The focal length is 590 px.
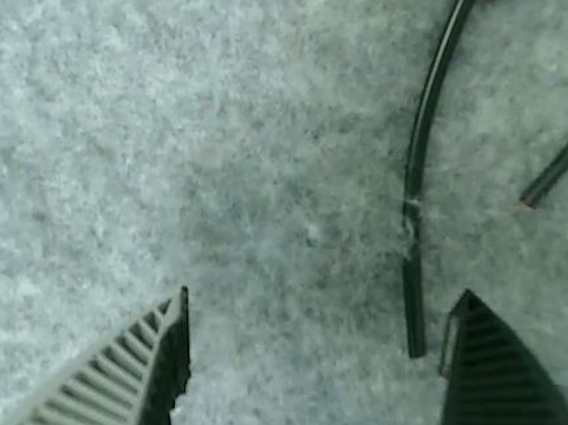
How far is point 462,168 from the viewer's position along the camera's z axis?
13.7cm

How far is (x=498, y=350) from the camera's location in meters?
0.10

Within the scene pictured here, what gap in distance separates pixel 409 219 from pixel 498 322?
3.2 cm

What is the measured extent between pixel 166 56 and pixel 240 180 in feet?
0.10

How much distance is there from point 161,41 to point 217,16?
0.044 feet

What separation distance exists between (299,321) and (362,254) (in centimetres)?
2.1

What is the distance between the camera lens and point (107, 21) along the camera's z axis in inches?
4.91

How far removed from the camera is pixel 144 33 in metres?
0.13

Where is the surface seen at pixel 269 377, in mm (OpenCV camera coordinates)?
(-3, 38, 138)

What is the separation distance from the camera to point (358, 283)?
13.8cm

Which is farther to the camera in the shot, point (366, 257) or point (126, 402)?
point (366, 257)

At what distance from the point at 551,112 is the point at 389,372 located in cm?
7.0

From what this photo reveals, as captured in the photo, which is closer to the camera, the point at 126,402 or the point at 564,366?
the point at 126,402

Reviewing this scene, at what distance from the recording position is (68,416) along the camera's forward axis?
8.0 centimetres

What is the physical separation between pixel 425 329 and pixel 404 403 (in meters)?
0.02

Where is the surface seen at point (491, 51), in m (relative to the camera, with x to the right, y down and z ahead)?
(0.046, -0.036, 0.134)

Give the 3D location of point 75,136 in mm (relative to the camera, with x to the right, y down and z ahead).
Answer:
(-46, -17, 127)

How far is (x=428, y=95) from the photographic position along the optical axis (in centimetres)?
13.2

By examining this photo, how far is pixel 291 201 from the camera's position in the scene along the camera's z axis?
0.438 ft

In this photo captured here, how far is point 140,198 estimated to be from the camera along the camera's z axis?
13.0cm

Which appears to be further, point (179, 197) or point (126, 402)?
point (179, 197)
